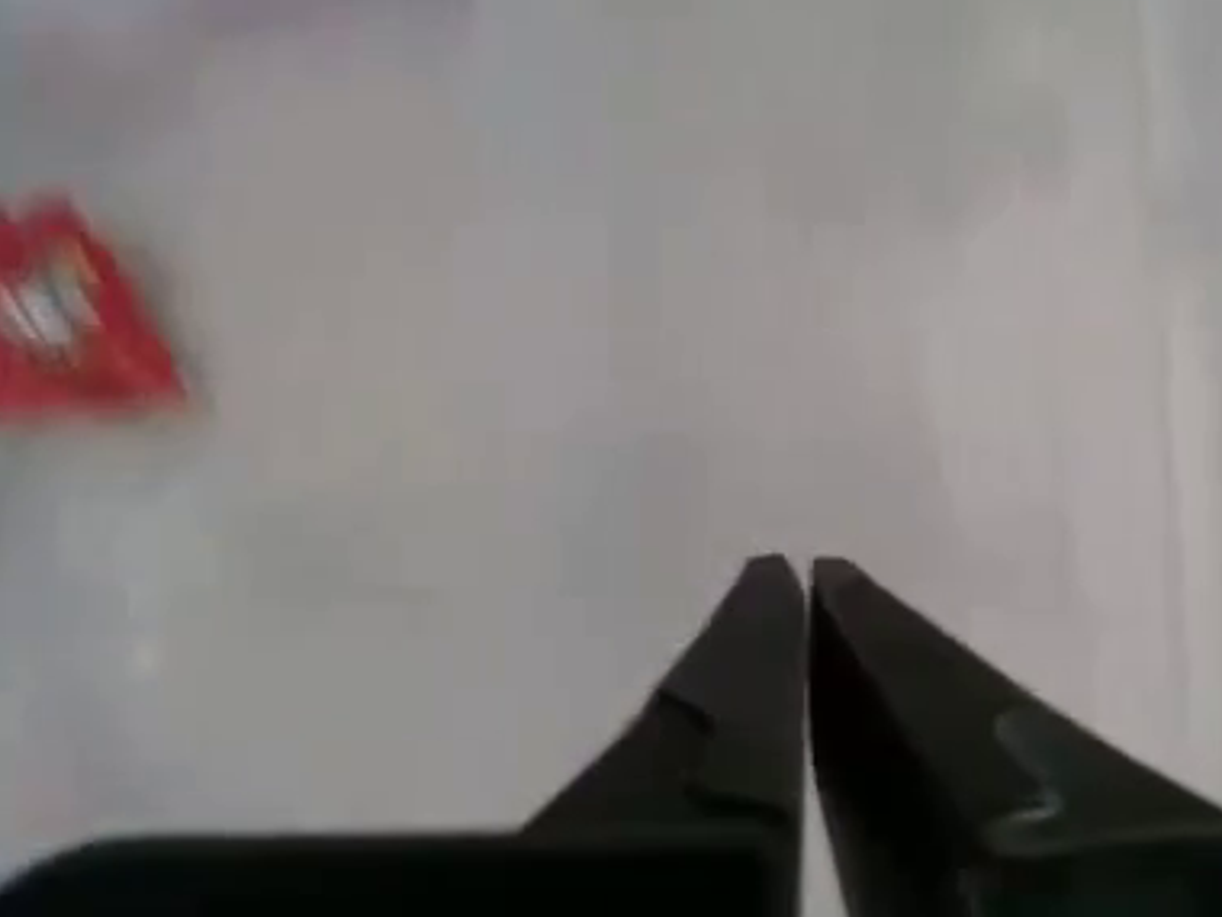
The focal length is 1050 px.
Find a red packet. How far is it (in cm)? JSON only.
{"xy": [72, 361], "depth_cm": 29.9}
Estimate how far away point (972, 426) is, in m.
0.280
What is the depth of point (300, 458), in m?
0.312
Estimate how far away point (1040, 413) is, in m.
0.278
